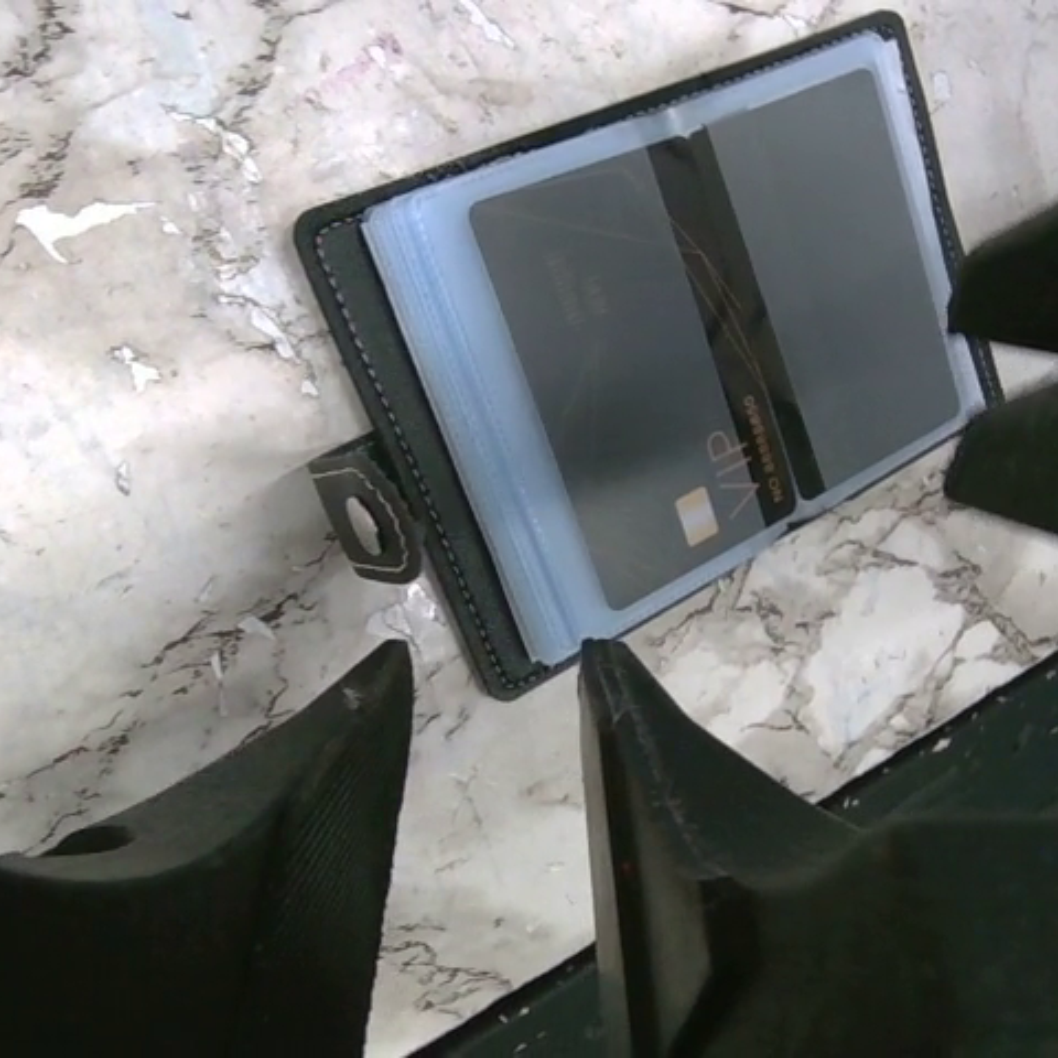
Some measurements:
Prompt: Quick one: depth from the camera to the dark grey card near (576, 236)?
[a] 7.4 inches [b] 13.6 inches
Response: [a]

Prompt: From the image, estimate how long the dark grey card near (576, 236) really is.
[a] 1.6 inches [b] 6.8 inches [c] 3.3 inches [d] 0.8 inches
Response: [c]

